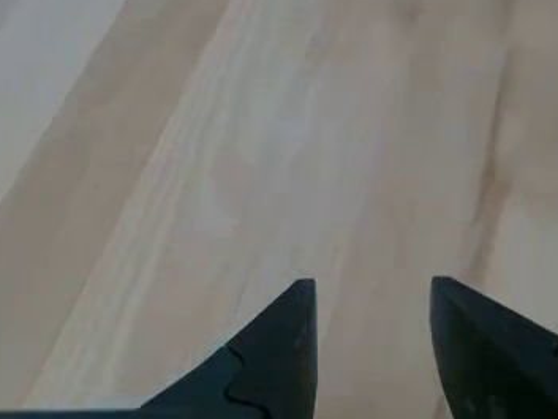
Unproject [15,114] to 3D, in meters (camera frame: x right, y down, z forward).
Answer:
(-0.114, -0.041, 0.232)

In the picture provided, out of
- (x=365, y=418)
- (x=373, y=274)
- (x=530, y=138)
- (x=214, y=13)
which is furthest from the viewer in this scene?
(x=214, y=13)

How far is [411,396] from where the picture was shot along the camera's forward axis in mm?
184

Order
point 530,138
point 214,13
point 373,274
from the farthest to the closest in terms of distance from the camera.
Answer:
1. point 214,13
2. point 530,138
3. point 373,274

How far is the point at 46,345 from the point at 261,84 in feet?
0.456

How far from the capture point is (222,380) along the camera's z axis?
65 mm

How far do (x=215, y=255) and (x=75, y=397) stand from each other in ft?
0.229

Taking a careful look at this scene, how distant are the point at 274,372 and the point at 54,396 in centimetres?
15.0

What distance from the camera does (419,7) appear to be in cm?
25.6

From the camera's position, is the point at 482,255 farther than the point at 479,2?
No

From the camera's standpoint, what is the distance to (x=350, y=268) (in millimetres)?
203

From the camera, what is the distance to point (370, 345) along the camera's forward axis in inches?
7.53

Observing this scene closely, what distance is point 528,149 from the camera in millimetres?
224

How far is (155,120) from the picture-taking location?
0.230 meters

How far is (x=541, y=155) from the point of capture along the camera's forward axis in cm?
22.2

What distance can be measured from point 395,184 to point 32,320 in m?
0.152

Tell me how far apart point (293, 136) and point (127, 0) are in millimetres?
112

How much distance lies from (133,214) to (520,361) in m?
0.174

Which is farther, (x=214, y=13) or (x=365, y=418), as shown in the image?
(x=214, y=13)

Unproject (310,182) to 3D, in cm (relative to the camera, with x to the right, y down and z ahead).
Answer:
(1.4, -1.1, 21.8)

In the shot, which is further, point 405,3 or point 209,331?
point 405,3

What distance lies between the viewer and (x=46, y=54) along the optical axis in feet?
0.802

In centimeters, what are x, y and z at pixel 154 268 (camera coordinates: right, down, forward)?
(-4.8, 2.3, 20.4)
